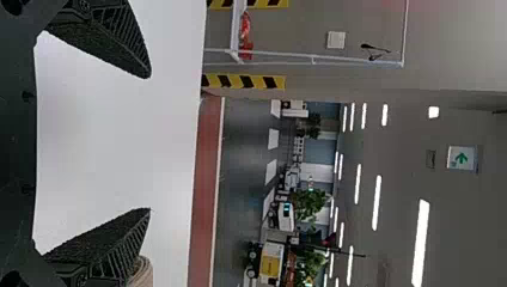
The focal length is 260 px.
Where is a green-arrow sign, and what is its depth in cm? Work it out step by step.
Location: (463, 158)
Endpoints: (462, 146), (462, 169)
Size in pixels = 169 − 146 = 23 px
True size ≈ 22.7 cm
Depth = focal length × true size / size in pixels = 260 × 22.7 / 23 = 256.6 cm
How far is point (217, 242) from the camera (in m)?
3.420
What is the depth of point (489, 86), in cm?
170.7
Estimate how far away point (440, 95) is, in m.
1.917
